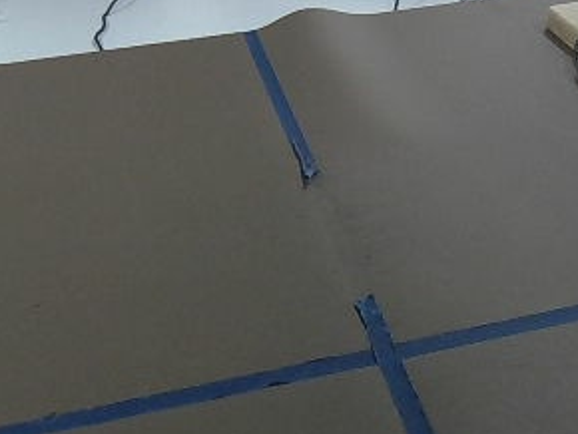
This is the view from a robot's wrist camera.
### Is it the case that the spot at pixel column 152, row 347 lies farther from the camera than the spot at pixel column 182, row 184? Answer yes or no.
No.

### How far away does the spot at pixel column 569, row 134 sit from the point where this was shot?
20.9 inches.

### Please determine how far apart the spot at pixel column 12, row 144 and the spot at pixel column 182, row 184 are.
5.0 inches.

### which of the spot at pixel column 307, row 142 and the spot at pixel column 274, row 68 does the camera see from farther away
The spot at pixel column 274, row 68.

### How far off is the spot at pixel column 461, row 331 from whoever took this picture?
15.4 inches.

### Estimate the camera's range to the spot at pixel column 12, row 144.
23.0 inches.

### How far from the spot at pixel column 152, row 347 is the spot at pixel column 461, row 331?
5.2 inches.

